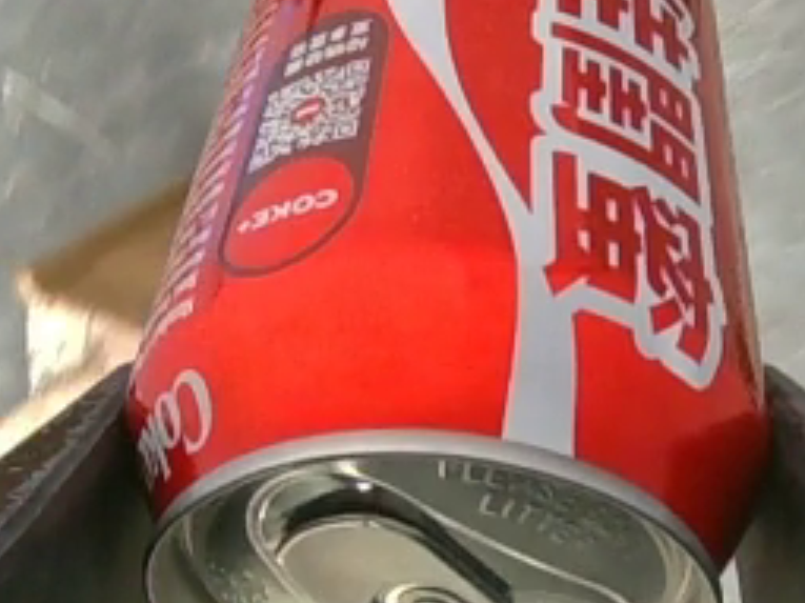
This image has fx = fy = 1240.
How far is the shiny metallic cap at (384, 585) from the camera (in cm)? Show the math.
Physical size ≈ 5.4 cm
Opposite edges: (149, 585), (718, 585)
Size in the image = 718 - 149 = 569 px
Distance = focal length * physical size / size in the image = 1240 * 5.4 / 569 = 11.8 cm
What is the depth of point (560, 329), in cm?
10.1
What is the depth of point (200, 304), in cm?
11.1
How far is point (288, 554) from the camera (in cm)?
11.0
